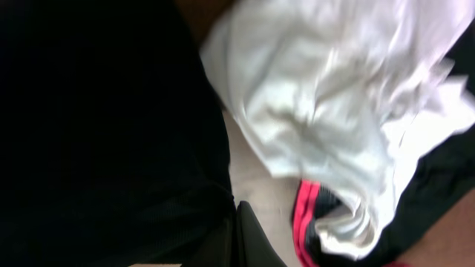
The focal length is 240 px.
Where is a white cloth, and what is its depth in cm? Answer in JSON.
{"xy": [327, 70], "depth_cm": 23.6}
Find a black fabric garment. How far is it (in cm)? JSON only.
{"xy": [442, 181], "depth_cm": 30.5}
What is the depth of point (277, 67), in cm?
24.0
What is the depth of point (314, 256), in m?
0.326
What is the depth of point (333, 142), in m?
0.254
